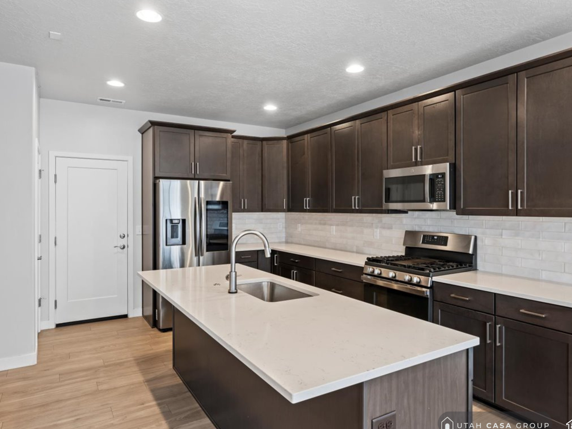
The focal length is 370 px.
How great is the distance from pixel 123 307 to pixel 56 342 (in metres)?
0.94

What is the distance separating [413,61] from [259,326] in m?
2.64

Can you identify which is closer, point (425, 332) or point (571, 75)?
point (425, 332)

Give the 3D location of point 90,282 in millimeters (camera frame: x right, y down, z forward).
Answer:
(-2413, 835, 4622)

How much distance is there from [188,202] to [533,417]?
3730mm

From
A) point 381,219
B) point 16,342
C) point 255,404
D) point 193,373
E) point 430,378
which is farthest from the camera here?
point 381,219

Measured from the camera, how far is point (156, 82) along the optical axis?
12.2 feet

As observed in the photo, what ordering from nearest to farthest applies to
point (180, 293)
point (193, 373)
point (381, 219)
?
point (180, 293) < point (193, 373) < point (381, 219)

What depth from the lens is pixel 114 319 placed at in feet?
15.6

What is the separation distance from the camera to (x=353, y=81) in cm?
373

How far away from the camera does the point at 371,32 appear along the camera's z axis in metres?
2.63

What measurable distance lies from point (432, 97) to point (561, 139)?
3.68 feet

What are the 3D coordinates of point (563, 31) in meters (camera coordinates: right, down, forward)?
(1.96, -1.29, 2.63)

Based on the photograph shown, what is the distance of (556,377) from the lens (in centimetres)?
223

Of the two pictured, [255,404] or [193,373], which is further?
[193,373]

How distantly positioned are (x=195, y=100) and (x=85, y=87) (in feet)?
3.74

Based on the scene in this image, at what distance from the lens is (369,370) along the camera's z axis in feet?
4.02

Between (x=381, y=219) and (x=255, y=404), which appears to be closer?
(x=255, y=404)

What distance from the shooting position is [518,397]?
242 cm

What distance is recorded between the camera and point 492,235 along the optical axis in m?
3.10

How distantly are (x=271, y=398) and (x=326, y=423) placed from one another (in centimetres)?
43

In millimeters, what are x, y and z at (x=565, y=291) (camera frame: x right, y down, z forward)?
(1767, 489, 2372)

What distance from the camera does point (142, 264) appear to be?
15.9 ft
